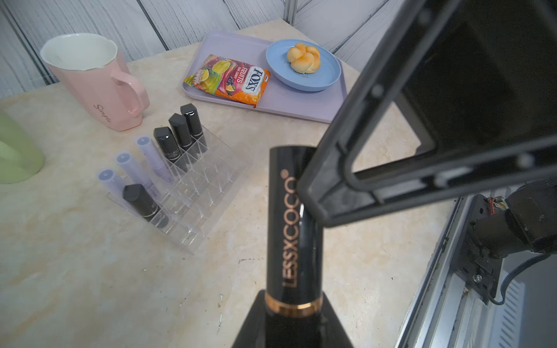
1. need width of the pink mug at pixel (90, 81)
a: 16.8 centimetres
b: 3.7 centimetres
c: 7.8 centimetres
d: 1.7 centimetres
c: 7.8 centimetres
2. What is the distance between the lilac tray at pixel (301, 102) and the organizer at pixel (211, 180), measured point to point?
a: 53.6 centimetres
b: 26.9 centimetres
b: 26.9 centimetres
3. How far from the camera would you say the candy bag at pixel (229, 80) is?
a: 39.9 centimetres
b: 21.1 centimetres
a: 39.9 centimetres
